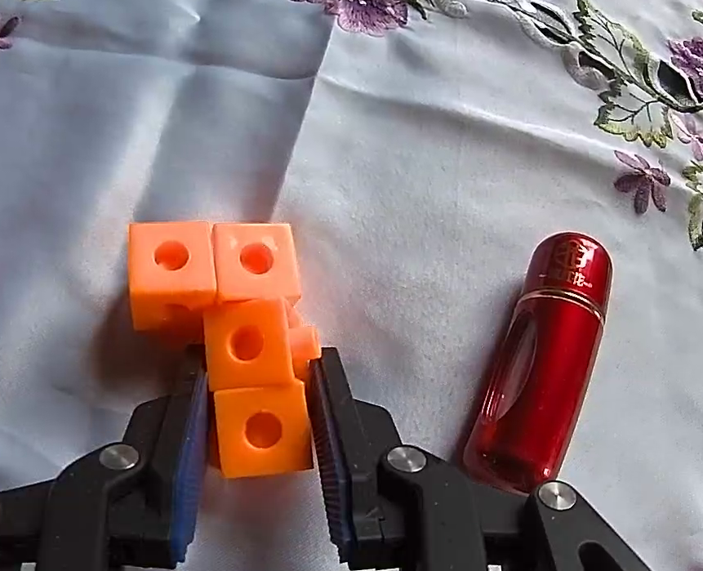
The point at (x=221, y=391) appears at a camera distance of 104 millimeters.
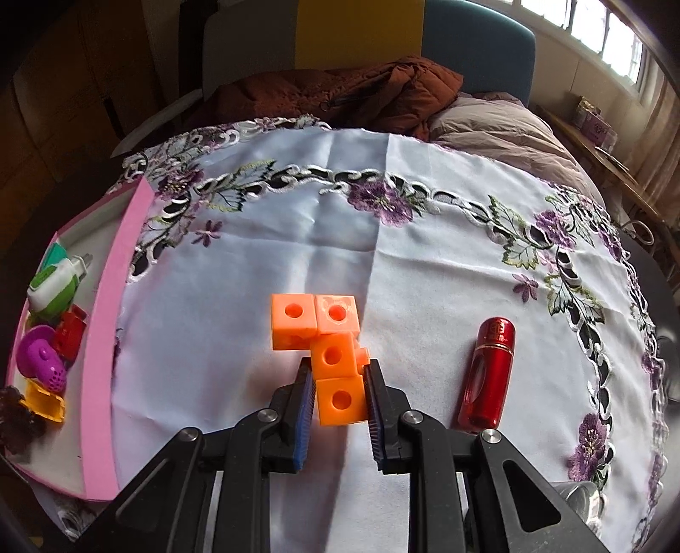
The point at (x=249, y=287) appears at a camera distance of 170 millimeters.
